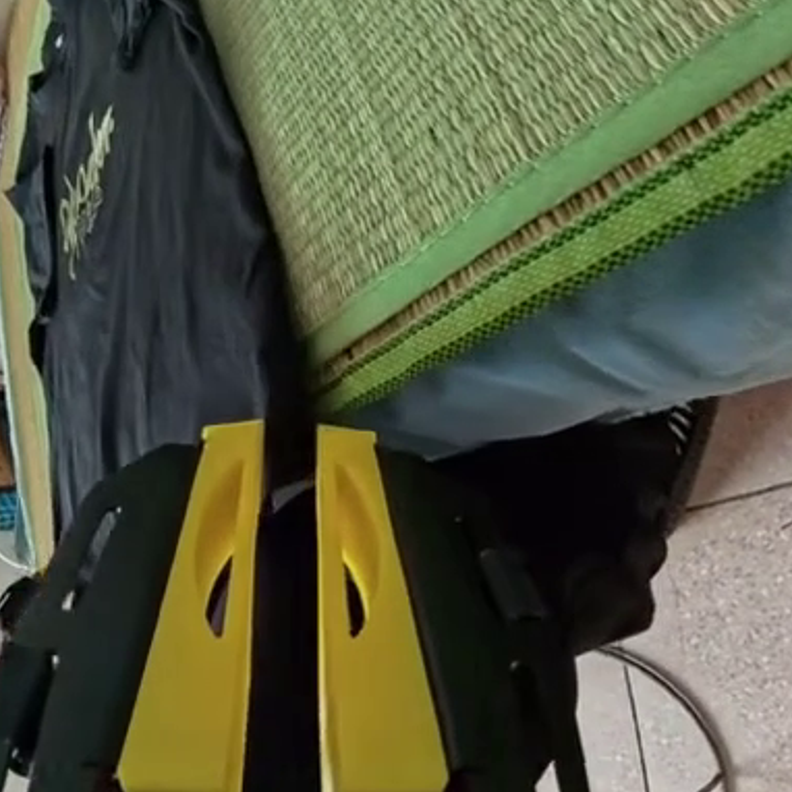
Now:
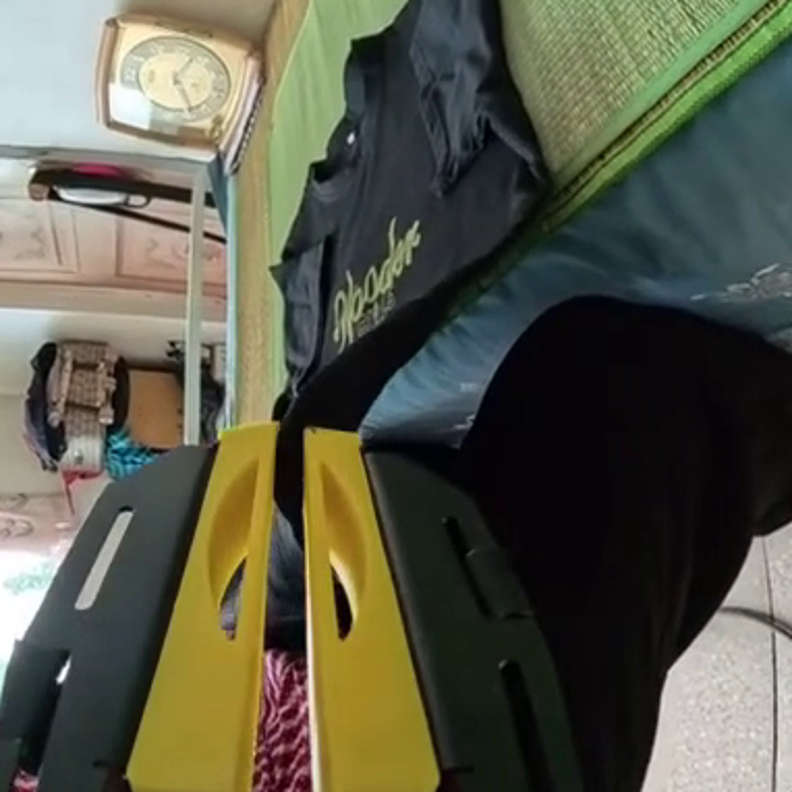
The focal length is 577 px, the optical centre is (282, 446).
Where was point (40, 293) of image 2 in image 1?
out of view
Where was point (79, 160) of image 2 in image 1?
out of view
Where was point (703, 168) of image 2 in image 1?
[500, 360]
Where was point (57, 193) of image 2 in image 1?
out of view
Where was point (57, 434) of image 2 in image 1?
out of view
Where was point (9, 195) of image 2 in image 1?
out of view
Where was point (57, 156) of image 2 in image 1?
out of view
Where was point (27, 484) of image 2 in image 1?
out of view
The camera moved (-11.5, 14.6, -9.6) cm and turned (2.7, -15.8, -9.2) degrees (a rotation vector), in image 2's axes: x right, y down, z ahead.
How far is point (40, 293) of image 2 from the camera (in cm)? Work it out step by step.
Match in image 1: out of view, so can't triangulate
Depth ≈ 247.7 cm
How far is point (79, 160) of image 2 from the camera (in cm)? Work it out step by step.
Match in image 1: out of view, so can't triangulate
Depth ≈ 161.6 cm
